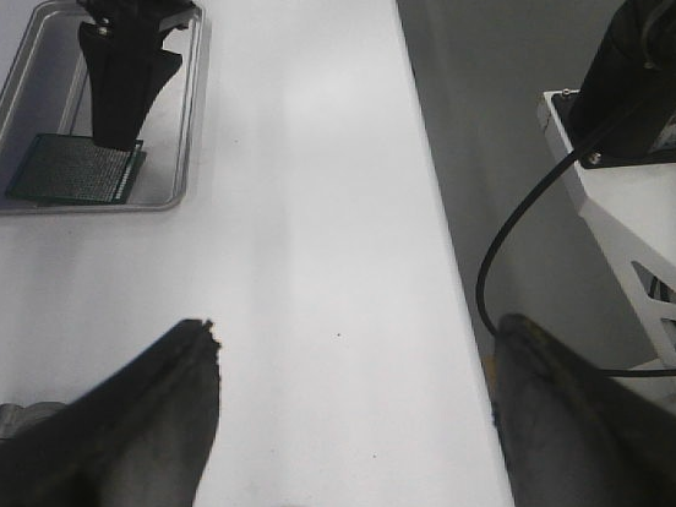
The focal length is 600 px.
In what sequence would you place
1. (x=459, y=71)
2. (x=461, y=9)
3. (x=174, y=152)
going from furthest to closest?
(x=461, y=9)
(x=459, y=71)
(x=174, y=152)

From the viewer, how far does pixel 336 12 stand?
1.811ft

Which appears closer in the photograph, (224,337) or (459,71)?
(224,337)

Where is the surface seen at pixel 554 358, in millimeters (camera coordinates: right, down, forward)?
(33, 16, 94)

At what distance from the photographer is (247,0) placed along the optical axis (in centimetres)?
55.1

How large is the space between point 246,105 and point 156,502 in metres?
0.421

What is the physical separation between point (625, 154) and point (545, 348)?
40.1 cm

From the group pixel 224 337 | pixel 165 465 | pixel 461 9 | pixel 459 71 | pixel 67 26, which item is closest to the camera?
pixel 165 465

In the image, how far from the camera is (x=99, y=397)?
0.085 m

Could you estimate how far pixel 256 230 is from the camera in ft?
1.354

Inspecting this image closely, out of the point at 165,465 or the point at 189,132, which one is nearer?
the point at 165,465

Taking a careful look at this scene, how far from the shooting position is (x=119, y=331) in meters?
0.364

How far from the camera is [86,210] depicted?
16.01 inches

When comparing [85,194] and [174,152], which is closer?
[85,194]

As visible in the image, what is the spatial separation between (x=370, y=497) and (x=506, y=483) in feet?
0.241

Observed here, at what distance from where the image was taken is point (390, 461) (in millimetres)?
333

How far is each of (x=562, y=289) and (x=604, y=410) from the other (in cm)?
119.9

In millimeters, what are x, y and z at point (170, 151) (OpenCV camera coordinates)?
(-123, -75, 444)

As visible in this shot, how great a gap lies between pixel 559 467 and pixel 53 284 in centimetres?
35.4

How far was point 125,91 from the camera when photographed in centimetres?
36.0

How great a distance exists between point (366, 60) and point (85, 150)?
0.240 m

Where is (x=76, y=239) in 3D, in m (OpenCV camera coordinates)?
(-0.169, -0.009, 0.396)

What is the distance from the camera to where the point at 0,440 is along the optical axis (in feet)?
1.053
